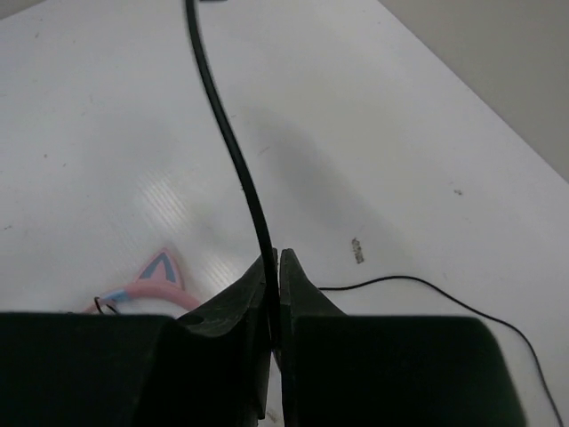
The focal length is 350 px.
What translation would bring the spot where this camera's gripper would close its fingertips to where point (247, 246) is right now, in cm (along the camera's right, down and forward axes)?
(-4.7, 2.3, 26.4)

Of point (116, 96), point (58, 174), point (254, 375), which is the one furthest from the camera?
point (116, 96)

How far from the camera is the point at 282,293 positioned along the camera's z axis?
9.5 cm

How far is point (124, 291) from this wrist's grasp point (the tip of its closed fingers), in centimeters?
27.4

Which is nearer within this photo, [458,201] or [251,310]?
[251,310]

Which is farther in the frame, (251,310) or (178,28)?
(178,28)

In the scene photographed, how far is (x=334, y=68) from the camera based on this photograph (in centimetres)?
50.6

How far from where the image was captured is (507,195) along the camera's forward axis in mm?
475

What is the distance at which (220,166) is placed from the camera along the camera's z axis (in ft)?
1.443

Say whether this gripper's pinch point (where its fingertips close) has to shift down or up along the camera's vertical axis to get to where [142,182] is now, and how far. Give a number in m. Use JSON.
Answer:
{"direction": "up", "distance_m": 0.053}

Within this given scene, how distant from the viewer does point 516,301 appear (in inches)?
16.97

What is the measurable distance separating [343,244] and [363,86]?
23.5 cm

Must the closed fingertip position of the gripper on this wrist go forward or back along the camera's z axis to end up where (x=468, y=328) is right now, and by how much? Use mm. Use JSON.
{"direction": "back", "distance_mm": 115}

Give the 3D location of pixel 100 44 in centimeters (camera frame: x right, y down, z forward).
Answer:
(-26.3, -22.9, 47.3)

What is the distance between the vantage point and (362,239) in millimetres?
432

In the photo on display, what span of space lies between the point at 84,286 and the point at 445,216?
44.2cm

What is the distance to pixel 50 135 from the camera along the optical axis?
426 mm

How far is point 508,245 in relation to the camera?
1.487 feet

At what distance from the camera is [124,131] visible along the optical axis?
1.441 ft

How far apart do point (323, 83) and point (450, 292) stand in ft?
1.072

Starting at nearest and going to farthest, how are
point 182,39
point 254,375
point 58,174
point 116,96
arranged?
point 254,375 → point 58,174 → point 116,96 → point 182,39

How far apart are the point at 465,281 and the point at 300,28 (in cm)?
42.5

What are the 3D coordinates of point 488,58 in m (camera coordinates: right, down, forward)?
(0.270, -0.210, 0.475)

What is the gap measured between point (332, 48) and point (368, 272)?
1.090 feet

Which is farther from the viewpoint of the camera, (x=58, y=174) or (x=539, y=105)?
(x=539, y=105)

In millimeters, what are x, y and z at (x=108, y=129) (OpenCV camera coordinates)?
(-233, -103, 437)

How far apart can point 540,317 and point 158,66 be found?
59.3cm
